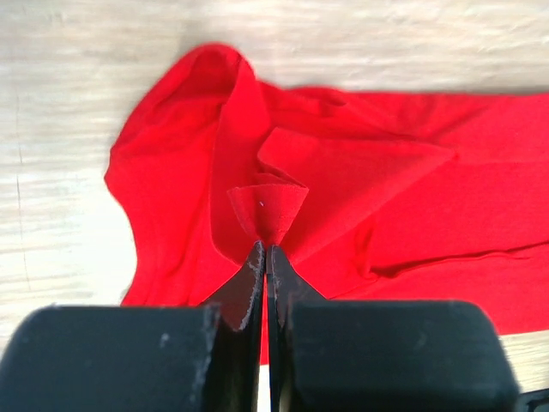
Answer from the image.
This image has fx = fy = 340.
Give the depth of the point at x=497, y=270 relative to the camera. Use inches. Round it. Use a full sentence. The camera sees the point at x=497, y=270 at a depth of 15 in.
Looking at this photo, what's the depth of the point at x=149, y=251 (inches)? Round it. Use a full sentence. The estimated depth of the point at x=149, y=251 from the camera is 12 in.
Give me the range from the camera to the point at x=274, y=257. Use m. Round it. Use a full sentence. The camera is separated from the point at x=274, y=257 by 0.12 m.
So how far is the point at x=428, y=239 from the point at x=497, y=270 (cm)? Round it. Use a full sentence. A straight line from the point at x=428, y=239 to the point at x=497, y=270 would be 10 cm long.
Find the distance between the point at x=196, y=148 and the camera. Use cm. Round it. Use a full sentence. Looking through the camera, the point at x=196, y=148 is about 29 cm away.
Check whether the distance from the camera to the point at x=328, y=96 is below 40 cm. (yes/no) yes
